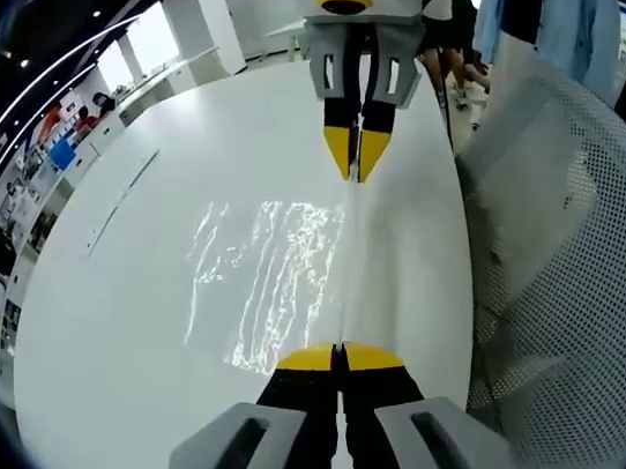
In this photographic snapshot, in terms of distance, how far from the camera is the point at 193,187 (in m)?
0.326

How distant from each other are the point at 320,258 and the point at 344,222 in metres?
0.043

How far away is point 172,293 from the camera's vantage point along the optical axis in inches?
8.90

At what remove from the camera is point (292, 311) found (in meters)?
0.191

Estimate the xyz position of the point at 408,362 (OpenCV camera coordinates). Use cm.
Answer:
(6.6, 9.2, 14.6)

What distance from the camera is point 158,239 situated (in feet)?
0.921

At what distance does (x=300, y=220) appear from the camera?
24.3cm

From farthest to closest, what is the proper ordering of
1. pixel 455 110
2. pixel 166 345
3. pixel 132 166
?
pixel 455 110 > pixel 132 166 > pixel 166 345

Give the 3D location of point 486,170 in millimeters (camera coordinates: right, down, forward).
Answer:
(182, -67, 203)

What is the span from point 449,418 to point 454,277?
152 millimetres

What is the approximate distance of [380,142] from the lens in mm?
169

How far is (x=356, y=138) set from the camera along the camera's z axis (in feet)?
0.599

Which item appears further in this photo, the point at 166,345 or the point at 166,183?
the point at 166,183

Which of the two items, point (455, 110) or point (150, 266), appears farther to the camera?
point (455, 110)

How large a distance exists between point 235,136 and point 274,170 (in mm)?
150

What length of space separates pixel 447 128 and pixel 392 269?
9.54 inches

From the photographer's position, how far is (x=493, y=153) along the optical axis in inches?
7.62
